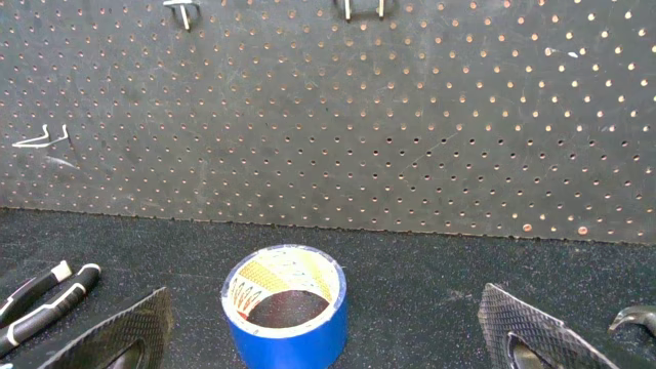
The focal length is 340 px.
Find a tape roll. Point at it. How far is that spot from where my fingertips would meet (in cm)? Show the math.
Where the fingertips would meet: pixel (327, 290), depth ~ 9.9 cm
Tape roll: pixel (288, 278), depth ~ 29.6 cm
Ahead = object depth - fingertip depth = 29.6 - 9.9 = 19.7 cm
Right of the fingertips ~ -3.3 cm
Down from the fingertips ~ 4.9 cm
Straight-line distance = sqrt(ahead**2 + right**2 + down**2) = sqrt(19.7**2 + (-3.3)**2 + 4.9**2) = 20.6 cm
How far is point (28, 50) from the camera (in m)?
0.360
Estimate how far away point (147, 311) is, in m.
0.084
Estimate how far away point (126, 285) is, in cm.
32.2
